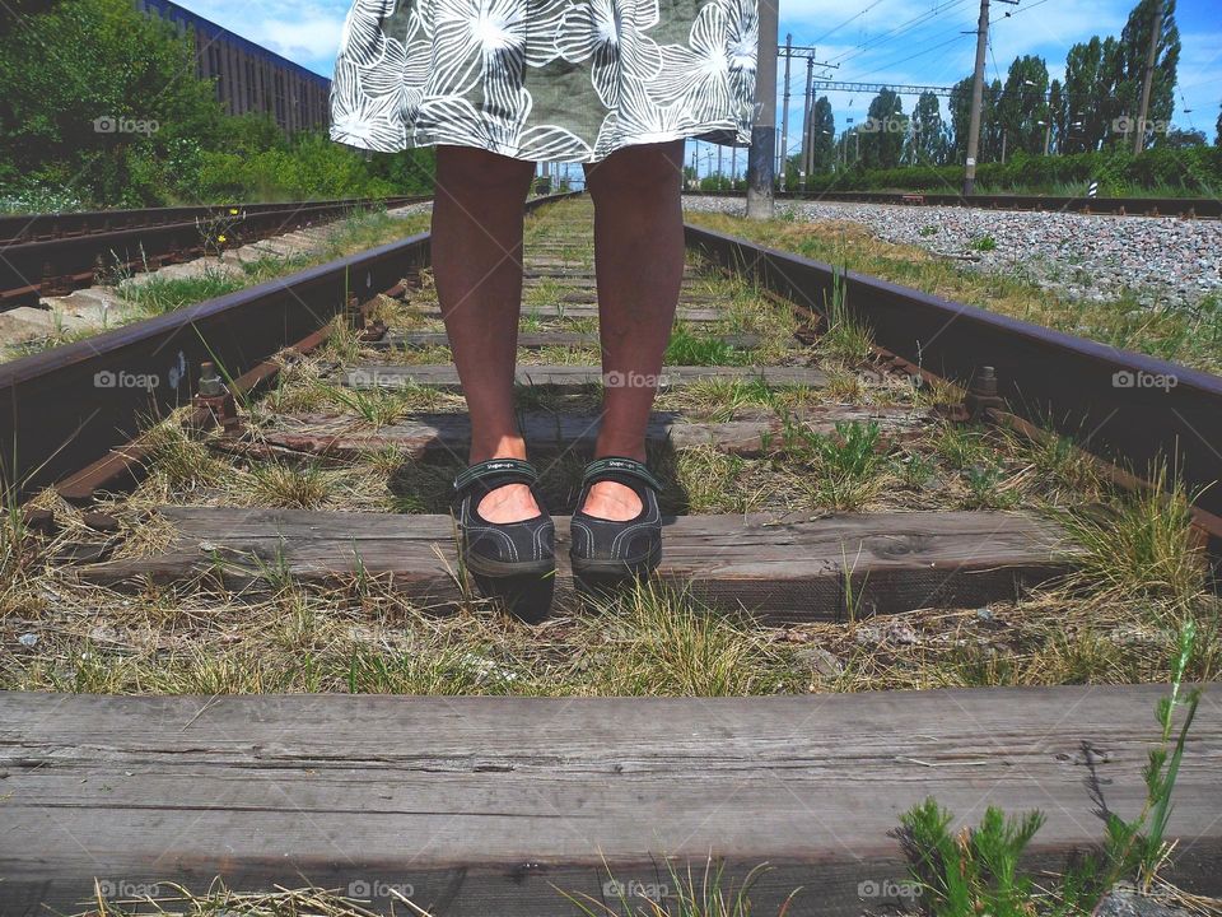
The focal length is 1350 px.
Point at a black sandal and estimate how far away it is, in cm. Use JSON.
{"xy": [611, 535], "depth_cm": 139.9}
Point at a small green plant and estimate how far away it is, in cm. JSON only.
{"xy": [1160, 783], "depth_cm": 102.5}
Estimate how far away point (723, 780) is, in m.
1.07
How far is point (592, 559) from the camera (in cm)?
139.2
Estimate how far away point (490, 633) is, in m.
1.40
